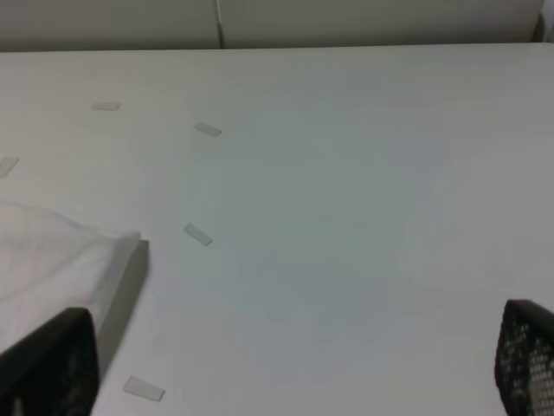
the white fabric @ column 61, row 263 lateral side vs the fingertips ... left
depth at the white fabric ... 0.39 m
